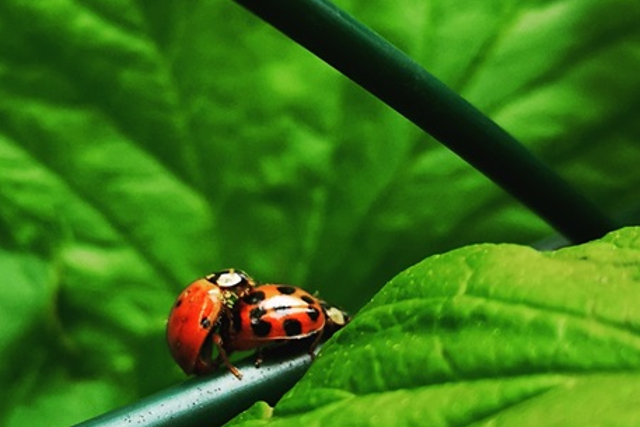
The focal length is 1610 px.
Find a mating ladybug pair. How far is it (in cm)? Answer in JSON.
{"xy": [242, 319], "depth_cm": 9.4}
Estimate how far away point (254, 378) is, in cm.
7.9
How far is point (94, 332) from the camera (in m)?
0.100
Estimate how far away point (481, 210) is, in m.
0.100
